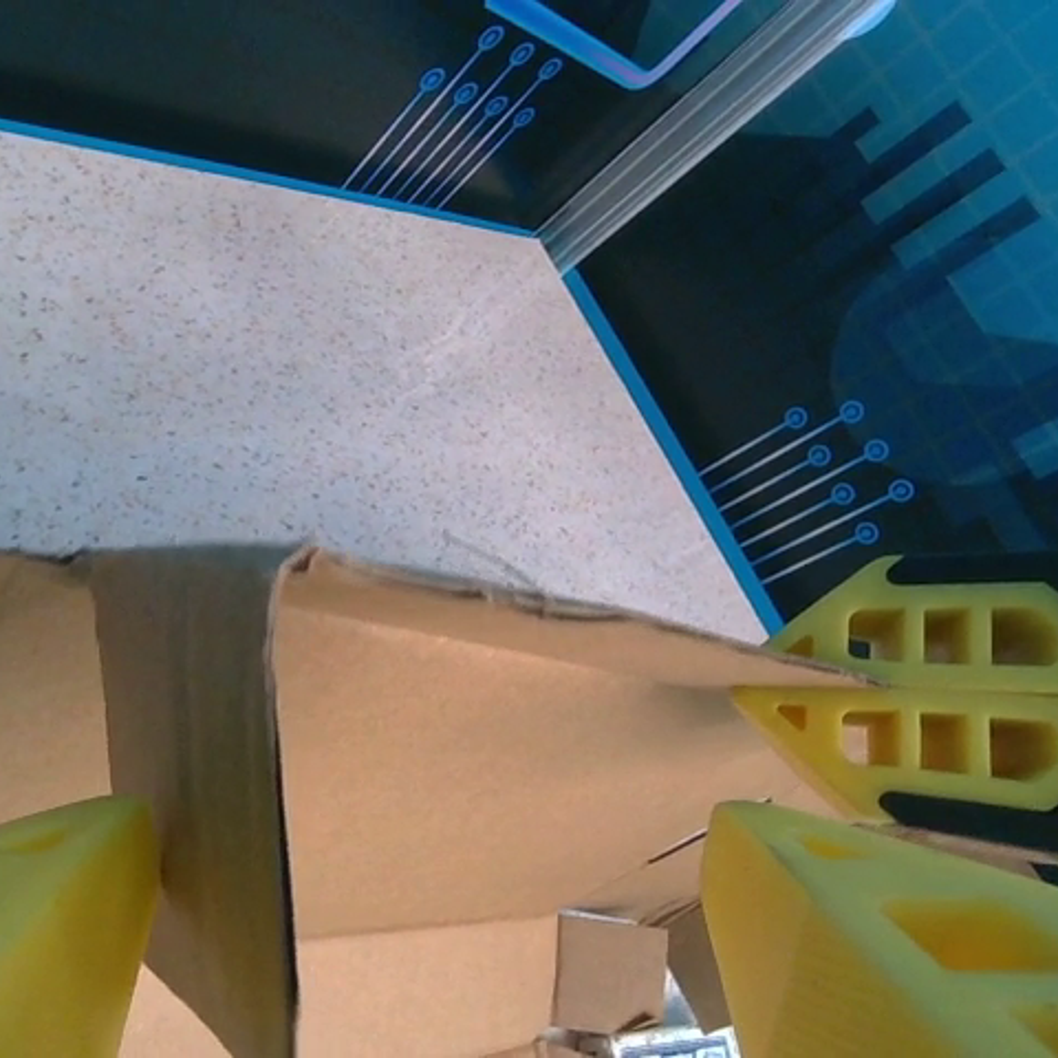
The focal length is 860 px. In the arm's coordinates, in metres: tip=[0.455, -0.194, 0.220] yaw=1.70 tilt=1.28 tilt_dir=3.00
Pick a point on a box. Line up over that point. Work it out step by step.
Box: pixel (201, 750)
Where the gripper would land: left of the picture
Offset right in the picture ~ -0.027 m, after correcting for the viewing angle (in raw pixels, the point is right of the landing spot)
Offset up in the picture ~ 0.003 m
Picture right, in the arm's axes = (cos(yaw), sin(yaw)) = (cos(1.70), sin(1.70)) = (-0.129, 0.992)
Picture up, in the arm's axes = (-sin(yaw), cos(yaw)) = (-0.992, -0.129)
Move = offset right * picture right + offset up * picture up = -0.027 * (-0.129, 0.992) + 0.003 * (-0.992, -0.129) = (0.001, -0.027) m
Goal = tip + move = (0.455, -0.194) + (0.001, -0.027) = (0.456, -0.221) m
Length of the move = sqrt(0.001**2 + (-0.027)**2) = 0.027 m
Already lined up (within 0.02 m)? 0.027 >= 0.02, so no
